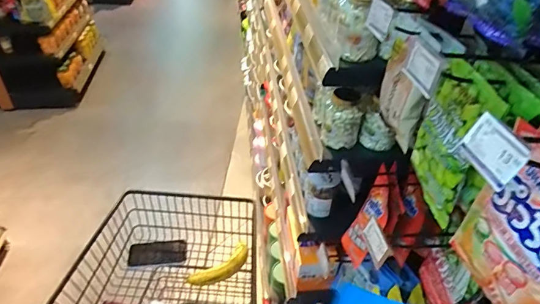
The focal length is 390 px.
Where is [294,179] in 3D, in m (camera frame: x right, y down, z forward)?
(0.074, 0.083, 1.142)

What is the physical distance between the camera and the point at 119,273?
1024mm

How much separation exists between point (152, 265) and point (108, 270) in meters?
0.119

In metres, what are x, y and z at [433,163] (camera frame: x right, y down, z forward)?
(0.229, 0.017, 0.539)

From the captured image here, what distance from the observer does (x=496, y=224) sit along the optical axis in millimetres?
432

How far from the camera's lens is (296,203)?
44.66 inches

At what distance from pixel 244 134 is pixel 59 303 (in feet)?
5.926

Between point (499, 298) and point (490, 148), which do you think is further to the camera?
point (499, 298)

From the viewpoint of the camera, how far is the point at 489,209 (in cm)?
44.8

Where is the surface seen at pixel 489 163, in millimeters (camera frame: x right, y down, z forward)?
(190, 10, 334)

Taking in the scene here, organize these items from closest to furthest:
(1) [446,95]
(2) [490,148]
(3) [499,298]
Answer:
(2) [490,148], (3) [499,298], (1) [446,95]

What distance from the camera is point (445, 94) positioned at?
53.4 cm

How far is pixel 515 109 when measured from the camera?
0.457m

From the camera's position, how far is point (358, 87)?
790mm

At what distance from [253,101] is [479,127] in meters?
2.264

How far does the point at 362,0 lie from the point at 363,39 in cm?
7.1

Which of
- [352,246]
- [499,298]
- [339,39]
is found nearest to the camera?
[499,298]

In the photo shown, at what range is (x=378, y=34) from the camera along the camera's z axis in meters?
0.571

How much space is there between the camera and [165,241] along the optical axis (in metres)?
1.105

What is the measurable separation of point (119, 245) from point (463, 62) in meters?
0.937

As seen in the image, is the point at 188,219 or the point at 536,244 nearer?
the point at 536,244

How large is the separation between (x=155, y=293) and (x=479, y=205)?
2.774 ft

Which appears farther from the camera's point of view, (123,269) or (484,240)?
(123,269)
